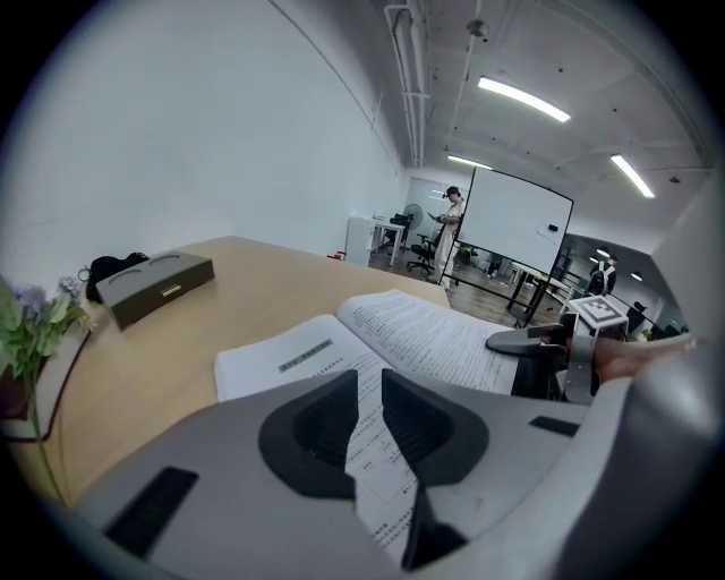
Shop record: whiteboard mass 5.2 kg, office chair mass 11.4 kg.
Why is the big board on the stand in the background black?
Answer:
It isn't black; it's white.
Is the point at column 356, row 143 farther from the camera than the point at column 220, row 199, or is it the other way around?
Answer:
The point at column 356, row 143
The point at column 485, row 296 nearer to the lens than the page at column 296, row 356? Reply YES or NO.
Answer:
NO
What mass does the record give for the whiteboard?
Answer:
5.2 kg
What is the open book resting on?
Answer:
A light wooden table.
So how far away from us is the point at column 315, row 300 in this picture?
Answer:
Around 13.2 inches
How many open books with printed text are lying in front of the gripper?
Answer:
One.
